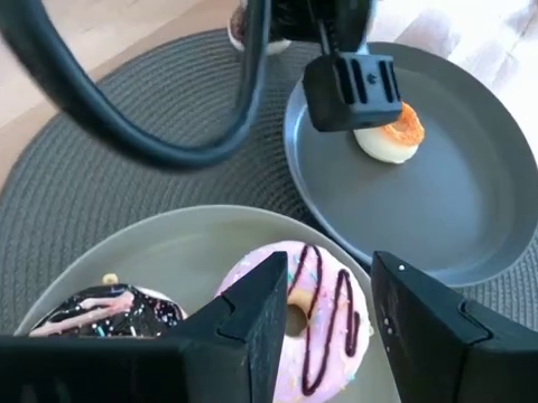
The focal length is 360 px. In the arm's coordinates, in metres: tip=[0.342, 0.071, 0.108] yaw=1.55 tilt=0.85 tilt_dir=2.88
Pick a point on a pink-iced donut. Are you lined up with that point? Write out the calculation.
Pink-iced donut: at (314, 326)
Going straight down, the gripper lands at: (257, 325)
Offset right in the picture ≈ 0.025 m
Offset up in the picture ≈ -0.003 m
Picture right, in the arm's axes = (cos(yaw), sin(yaw)) = (cos(1.55), sin(1.55)) = (0.021, 1.000)
Picture up, in the arm's axes = (-sin(yaw), cos(yaw)) = (-1.000, 0.021)
Move = offset right * picture right + offset up * picture up = 0.025 * (0.021, 1.000) + (-0.003) * (-1.000, 0.021) = (0.004, 0.025) m
Goal = tip + move = (0.342, 0.071) + (0.004, 0.025) = (0.346, 0.096) m
Length of the move = sqrt(0.004^2 + 0.025^2) = 0.025 m
Lined up (within 0.02 m)? 0.025 >= 0.02, so no
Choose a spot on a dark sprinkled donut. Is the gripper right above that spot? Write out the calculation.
Dark sprinkled donut: at (96, 314)
Going straight down, the gripper lands at: (257, 325)
Offset right in the picture ≈ -0.078 m
Offset up in the picture ≈ -0.002 m
Picture right, in the arm's axes = (cos(yaw), sin(yaw)) = (cos(1.55), sin(1.55)) = (0.021, 1.000)
Picture up, in the arm's axes = (-sin(yaw), cos(yaw)) = (-1.000, 0.021)
Move = offset right * picture right + offset up * picture up = -0.078 * (0.021, 1.000) + (-0.002) * (-1.000, 0.021) = (0.000, -0.078) m
Goal = tip + move = (0.342, 0.071) + (0.000, -0.078) = (0.342, -0.007) m
Length of the move = sqrt(0.000^2 + (-0.078)^2) = 0.078 m
Lined up (within 0.02 m)? 0.078 >= 0.02, so no
